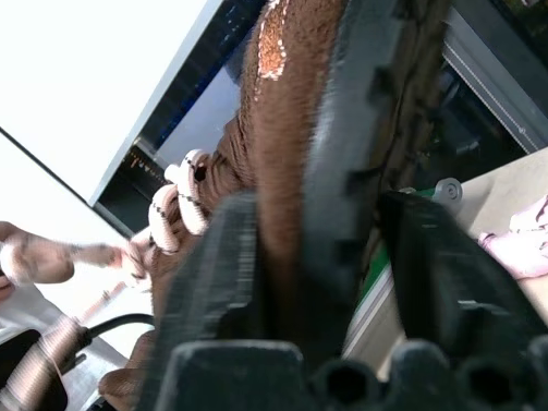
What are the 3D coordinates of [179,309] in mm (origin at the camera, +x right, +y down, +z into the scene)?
(-15, 16, 71)

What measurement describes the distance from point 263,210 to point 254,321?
0.019 m

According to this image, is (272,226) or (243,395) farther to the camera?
(272,226)

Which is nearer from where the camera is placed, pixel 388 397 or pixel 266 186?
pixel 388 397

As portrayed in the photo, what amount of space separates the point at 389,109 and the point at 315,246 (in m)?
0.027

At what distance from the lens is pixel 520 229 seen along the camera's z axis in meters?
0.417

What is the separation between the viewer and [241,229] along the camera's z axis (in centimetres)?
7.7

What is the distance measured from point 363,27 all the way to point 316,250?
0.039 metres

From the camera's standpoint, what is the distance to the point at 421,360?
2.31 inches

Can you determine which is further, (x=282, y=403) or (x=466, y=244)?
(x=466, y=244)

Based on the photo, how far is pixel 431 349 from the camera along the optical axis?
0.198 feet

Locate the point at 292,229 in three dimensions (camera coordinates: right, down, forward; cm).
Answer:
(0.3, 0.4, 7.5)

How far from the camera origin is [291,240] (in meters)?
0.075

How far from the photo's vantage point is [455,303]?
68 mm

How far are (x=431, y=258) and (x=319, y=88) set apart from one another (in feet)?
0.114

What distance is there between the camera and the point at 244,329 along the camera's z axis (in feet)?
0.227

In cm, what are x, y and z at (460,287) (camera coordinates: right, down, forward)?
(3.0, 1.3, 6.8)

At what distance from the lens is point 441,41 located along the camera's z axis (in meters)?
0.097

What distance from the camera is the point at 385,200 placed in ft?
0.305

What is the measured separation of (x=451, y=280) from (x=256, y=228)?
0.034 m
